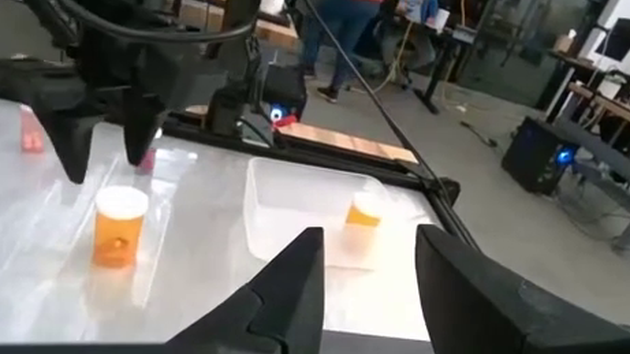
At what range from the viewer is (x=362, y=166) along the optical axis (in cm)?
76.2

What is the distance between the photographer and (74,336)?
0.352m

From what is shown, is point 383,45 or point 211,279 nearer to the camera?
point 211,279

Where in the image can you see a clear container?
(298, 226)

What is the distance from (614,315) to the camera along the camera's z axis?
2165mm

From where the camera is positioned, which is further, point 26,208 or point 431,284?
point 26,208

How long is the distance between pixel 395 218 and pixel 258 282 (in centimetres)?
59.7

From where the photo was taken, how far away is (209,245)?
1.612 feet

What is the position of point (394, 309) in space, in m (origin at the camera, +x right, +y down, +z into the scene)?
(0.087, 0.144, 0.483)

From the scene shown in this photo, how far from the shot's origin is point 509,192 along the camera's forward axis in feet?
10.382

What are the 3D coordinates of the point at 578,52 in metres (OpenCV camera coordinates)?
(2.358, -1.111, 3.851)

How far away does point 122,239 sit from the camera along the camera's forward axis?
411mm

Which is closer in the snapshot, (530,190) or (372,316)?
(372,316)

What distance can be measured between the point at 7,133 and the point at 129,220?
0.921 feet

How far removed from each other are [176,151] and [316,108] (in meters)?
2.902

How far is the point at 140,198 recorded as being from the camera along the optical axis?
0.417 meters

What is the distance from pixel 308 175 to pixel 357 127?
2.848 meters

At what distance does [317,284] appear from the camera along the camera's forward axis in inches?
3.41
